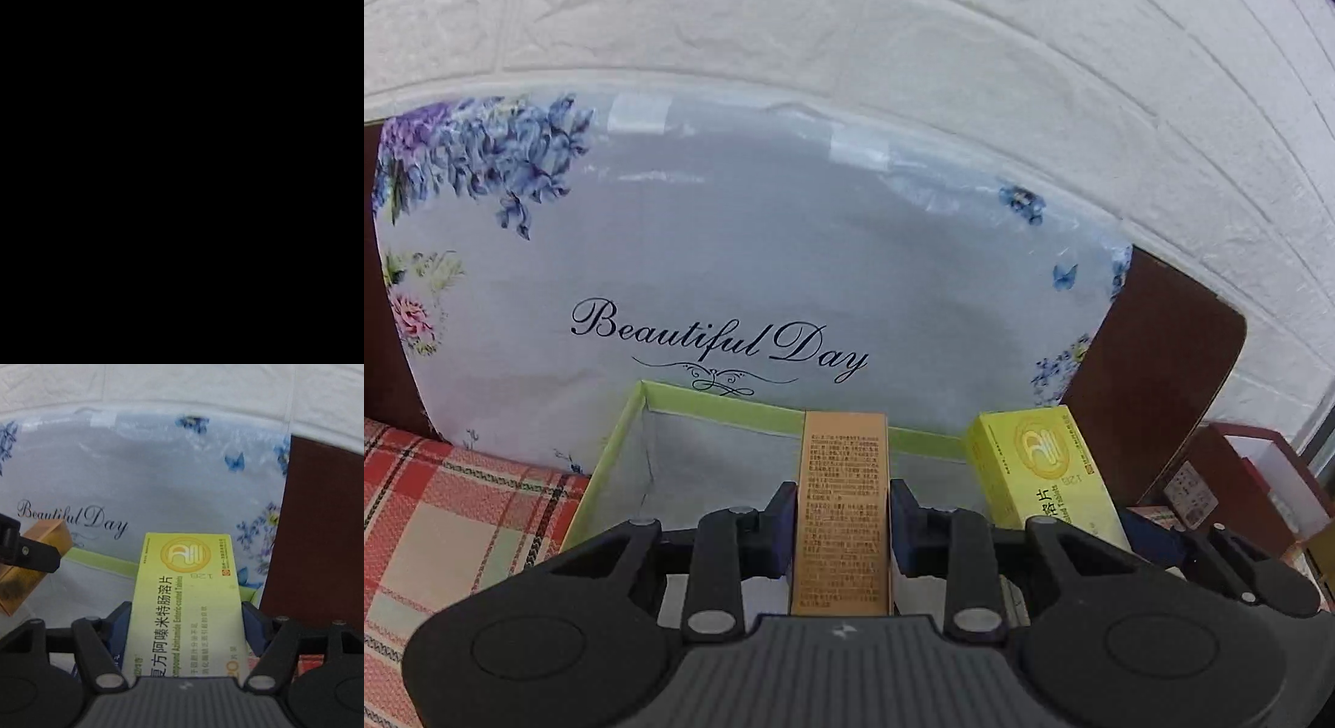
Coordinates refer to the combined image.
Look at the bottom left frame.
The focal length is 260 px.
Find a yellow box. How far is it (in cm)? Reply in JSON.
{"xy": [184, 596], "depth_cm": 14.1}
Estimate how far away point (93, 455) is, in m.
0.251
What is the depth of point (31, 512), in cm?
29.6
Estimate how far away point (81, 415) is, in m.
0.243
